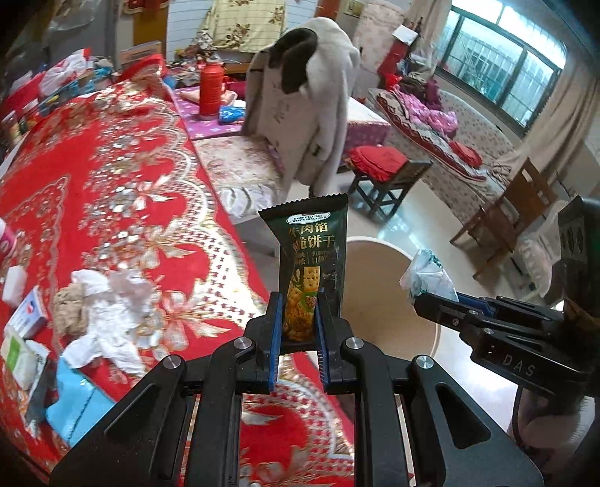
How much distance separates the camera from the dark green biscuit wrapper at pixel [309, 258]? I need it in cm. 11.0
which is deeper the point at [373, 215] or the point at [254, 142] point at [373, 215]
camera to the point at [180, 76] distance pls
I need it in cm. 156.5
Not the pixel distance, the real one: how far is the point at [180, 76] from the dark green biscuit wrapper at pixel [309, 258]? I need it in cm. 244.8
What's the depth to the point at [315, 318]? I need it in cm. 10.2
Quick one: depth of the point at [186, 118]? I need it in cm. 102.8
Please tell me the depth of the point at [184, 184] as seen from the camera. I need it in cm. 31.8
